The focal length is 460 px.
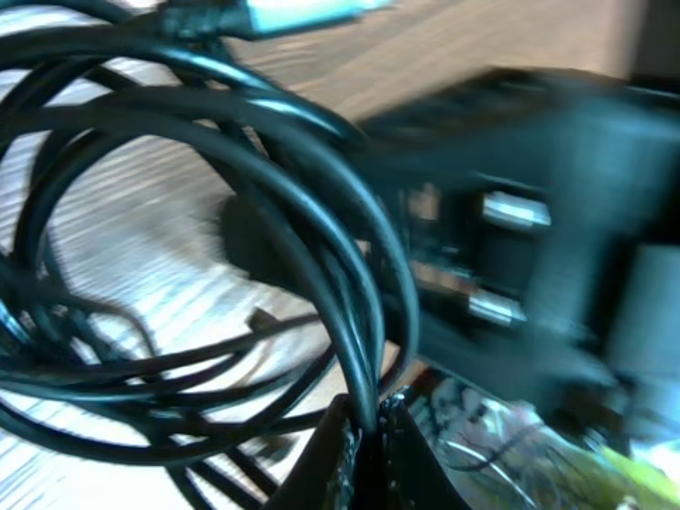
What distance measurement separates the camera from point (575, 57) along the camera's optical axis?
0.458 meters

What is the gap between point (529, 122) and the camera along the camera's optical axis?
0.078 metres

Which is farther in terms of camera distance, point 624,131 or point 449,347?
point 449,347

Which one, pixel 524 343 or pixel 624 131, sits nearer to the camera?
pixel 624 131

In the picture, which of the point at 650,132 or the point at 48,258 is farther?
the point at 48,258

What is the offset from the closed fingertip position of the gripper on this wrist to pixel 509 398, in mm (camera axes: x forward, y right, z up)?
(8, 32, 1)

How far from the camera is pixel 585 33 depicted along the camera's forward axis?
46.1 cm

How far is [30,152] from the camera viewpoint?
0.206 meters

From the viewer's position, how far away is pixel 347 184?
86mm

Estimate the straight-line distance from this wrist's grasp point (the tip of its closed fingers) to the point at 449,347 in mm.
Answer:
24

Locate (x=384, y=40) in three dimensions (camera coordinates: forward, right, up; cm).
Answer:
(30.7, 3.0, 14.4)

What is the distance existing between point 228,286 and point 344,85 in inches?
5.77

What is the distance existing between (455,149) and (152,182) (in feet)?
0.640

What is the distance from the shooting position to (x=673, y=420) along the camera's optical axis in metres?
0.088

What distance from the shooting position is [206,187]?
0.258 m

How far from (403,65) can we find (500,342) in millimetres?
270

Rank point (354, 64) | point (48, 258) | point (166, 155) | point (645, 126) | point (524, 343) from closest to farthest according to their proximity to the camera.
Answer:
point (645, 126) → point (524, 343) → point (48, 258) → point (166, 155) → point (354, 64)

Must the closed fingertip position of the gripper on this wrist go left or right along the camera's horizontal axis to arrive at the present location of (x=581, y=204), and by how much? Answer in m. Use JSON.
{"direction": "right", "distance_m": 0.038}

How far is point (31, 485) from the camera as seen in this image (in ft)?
0.794

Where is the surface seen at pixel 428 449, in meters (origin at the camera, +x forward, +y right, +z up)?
(0.068, 0.013, -0.029)

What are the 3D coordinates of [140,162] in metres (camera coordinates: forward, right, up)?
(0.235, -0.098, 0.046)

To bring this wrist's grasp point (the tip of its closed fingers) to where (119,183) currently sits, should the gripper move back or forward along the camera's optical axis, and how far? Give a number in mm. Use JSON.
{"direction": "forward", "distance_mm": 137}

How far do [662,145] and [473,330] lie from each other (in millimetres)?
51

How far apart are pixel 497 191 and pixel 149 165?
0.652 ft

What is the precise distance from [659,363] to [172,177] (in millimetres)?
228

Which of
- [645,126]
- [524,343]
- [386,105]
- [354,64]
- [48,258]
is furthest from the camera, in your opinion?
[386,105]

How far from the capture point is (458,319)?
0.336 ft
